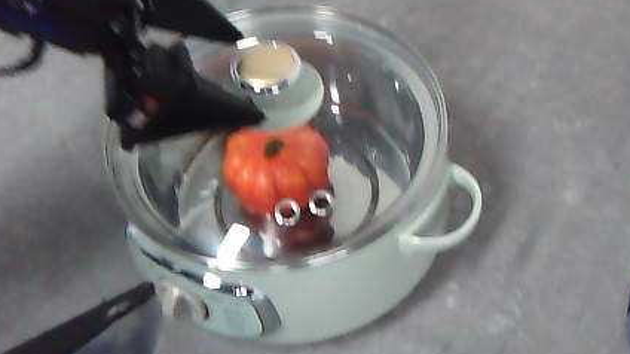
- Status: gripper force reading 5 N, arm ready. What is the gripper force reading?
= The gripper force reading is 5 N.
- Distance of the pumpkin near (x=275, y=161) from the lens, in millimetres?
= 493
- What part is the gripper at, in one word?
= Lid
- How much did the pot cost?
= Can't tell from the photo.
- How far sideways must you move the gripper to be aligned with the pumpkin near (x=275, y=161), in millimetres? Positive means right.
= -88
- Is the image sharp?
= No, the image is somewhat blurry and grainy.
